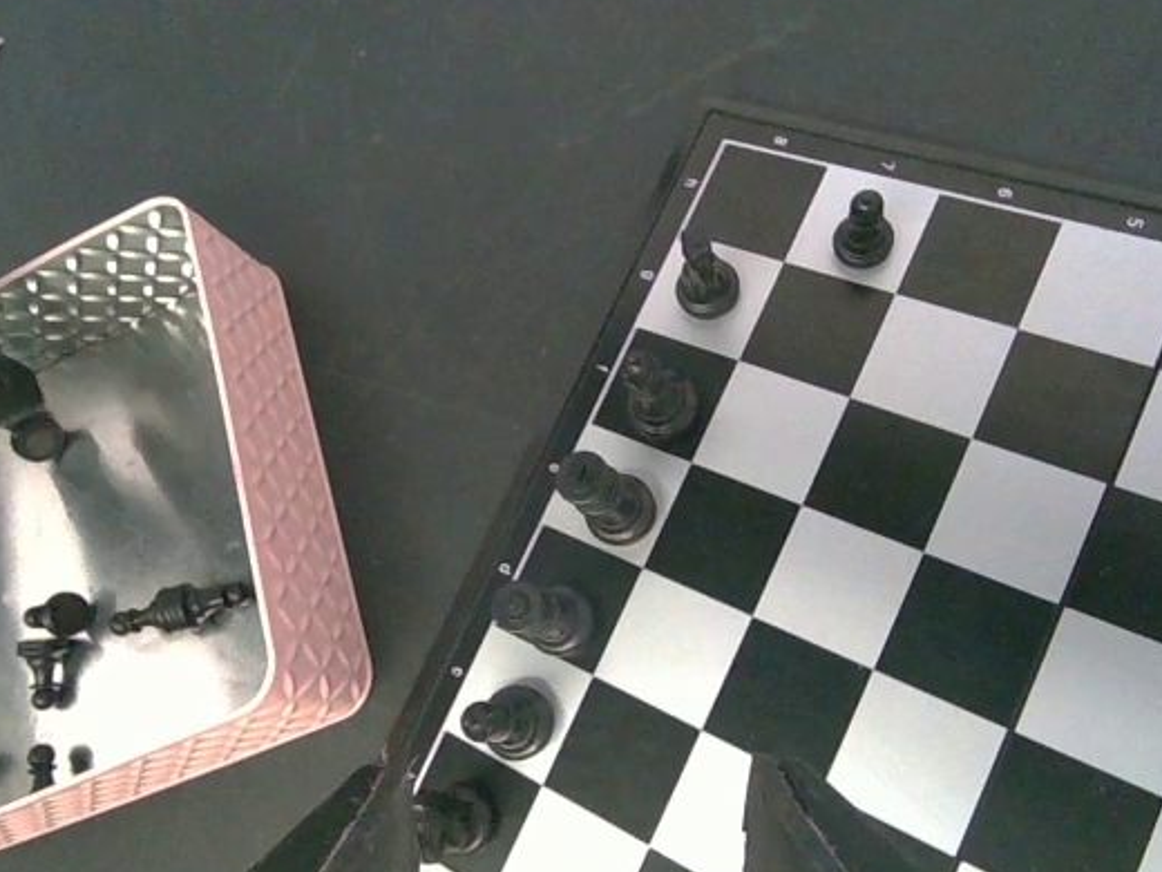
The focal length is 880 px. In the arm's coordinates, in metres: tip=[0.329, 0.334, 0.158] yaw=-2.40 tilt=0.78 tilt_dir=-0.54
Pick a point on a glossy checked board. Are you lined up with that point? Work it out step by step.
Glossy checked board: pixel (921, 524)
Where the gripper would land if lowered straight down: (721, 782)
Offset right in the image ≈ 0.053 m
Offset up in the image ≈ 0.062 m
Image right, in the arm's axes = (cos(yaw), sin(yaw)) = (cos(-2.40), sin(-2.40)) = (-0.737, -0.675)
Image up, in the arm's axes = (-sin(yaw), cos(yaw)) = (0.675, -0.737)
Move = offset right * image right + offset up * image up = 0.053 * (-0.737, -0.675) + 0.062 * (0.675, -0.737) = (0.003, -0.081) m
Target = tip + move = (0.329, 0.334) + (0.003, -0.081) = (0.332, 0.253) m
Length of the move = sqrt(0.003^2 + (-0.081)^2) = 0.081 m
Lined up (within 0.02 m)? 0.081 >= 0.02, so no
